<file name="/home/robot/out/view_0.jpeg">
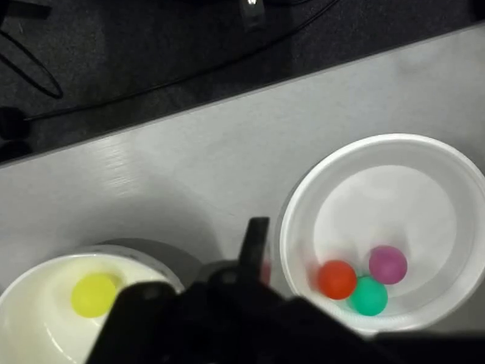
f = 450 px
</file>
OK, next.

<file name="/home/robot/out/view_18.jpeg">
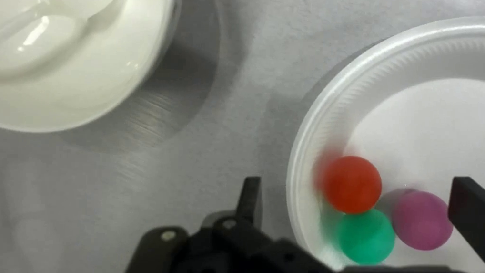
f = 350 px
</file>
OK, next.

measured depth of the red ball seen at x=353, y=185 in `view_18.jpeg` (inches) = 8.8
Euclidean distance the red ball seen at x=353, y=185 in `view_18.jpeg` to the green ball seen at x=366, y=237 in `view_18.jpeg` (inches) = 1.4
